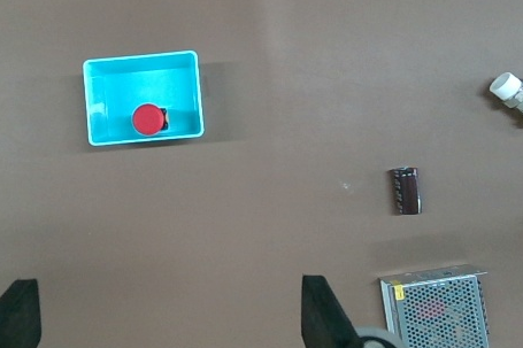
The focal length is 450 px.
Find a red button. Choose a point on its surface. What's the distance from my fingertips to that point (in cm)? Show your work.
Where the fingertips would meet: pixel (173, 288), depth ≈ 16.4 cm
Red button: pixel (148, 120), depth ≈ 54.1 cm
Forward = object depth - fingertip depth = 54.1 - 16.4 = 37.7 cm
Right of the fingertips ≈ -5.3 cm
Down from the fingertips ≈ -6.2 cm
Distance = √(forward² + right² + down²) = √(37.7² + (-5.3)² + (-6.2)²) = 38.6 cm
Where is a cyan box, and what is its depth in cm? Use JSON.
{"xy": [106, 86], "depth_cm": 62.6}
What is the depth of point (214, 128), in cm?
62.3
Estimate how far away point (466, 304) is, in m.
0.59
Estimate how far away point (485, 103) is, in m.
0.62
